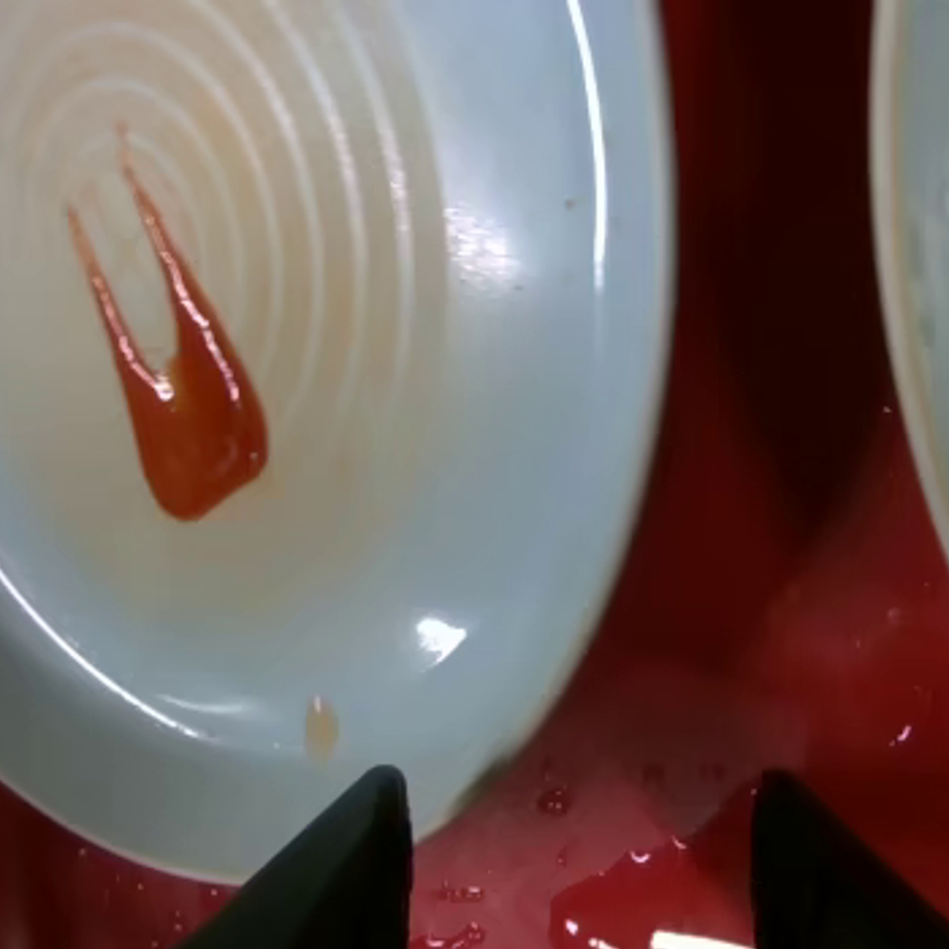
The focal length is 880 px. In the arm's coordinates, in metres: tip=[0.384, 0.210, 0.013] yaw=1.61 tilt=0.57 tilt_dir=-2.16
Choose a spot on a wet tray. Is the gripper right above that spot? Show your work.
Wet tray: at (779, 627)
Spot straight below the gripper: (654, 742)
Error right in the image ≈ 0.016 m
Error up in the image ≈ 0.017 m
Image right, in the arm's axes = (cos(yaw), sin(yaw)) = (cos(1.61), sin(1.61)) = (-0.039, 0.999)
Image up, in the arm's axes = (-sin(yaw), cos(yaw)) = (-0.999, -0.039)
Move = error right × image right + error up × image up = 0.016 × (-0.039, 0.999) + 0.017 × (-0.999, -0.039) = (-0.018, 0.015) m
Goal = tip + move = (0.384, 0.210) + (-0.018, 0.015) = (0.366, 0.225) m
Distance to move = √((-0.018)² + 0.015²) = 0.023 m
Lined up (within 0.02 m)? 0.023 ≥ 0.02, so no
